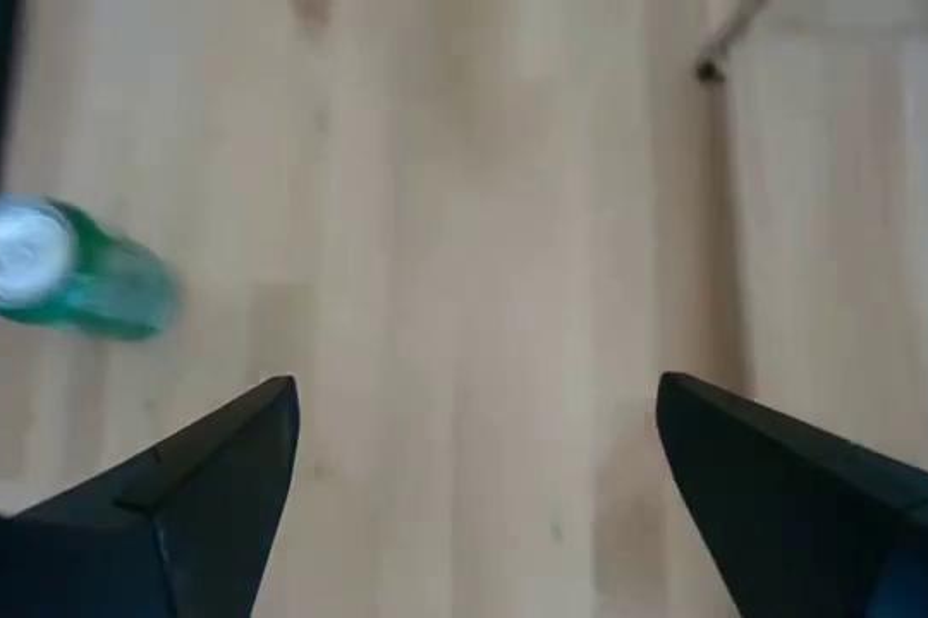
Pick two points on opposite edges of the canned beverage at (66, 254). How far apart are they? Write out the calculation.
Actual size ≈ 6.2 cm
Opposite edges: (54, 325), (74, 207)
Apparent size = √((74 − 54)² + (325 − 207)²) = 120 px
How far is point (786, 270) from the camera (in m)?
0.349
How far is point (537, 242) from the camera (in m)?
0.398
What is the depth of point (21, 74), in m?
0.418
